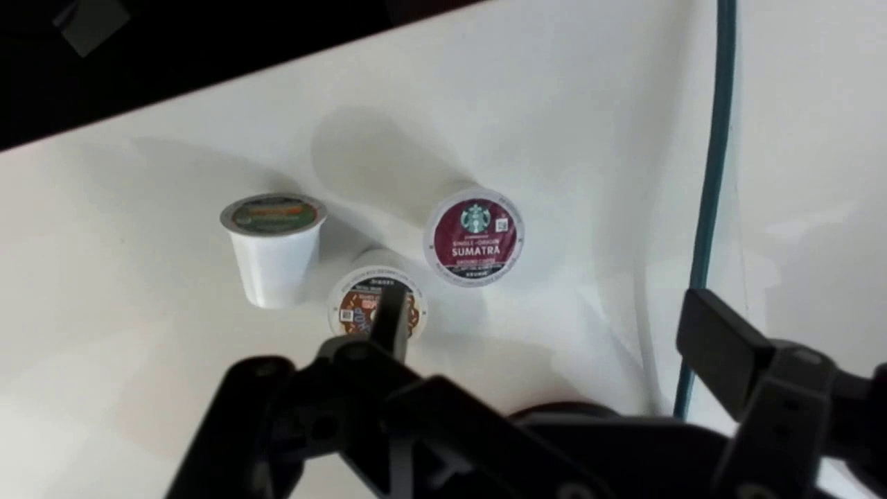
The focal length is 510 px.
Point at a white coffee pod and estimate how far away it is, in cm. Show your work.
Location: (272, 222)
Endpoints: (266, 194), (300, 296)
Size in the image = sqrt((300 - 266)^2 + (296 - 194)^2) = 108 px
Physical size: about 5.7 cm
Distance from the camera = focal length * physical size / size in the image = 510 * 5.7 / 108 = 26.9 cm
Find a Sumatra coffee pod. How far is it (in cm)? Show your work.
Location: (475, 224)
Endpoints: (447, 280), (501, 194)
Size in the image = sqrt((501 - 447)^2 + (280 - 194)^2) = 102 px
Physical size: about 5.2 cm
Distance from the camera = focal length * physical size / size in the image = 510 * 5.2 / 102 = 26.0 cm
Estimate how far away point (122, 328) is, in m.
0.300
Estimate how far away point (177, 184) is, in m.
0.273
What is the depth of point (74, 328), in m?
0.297
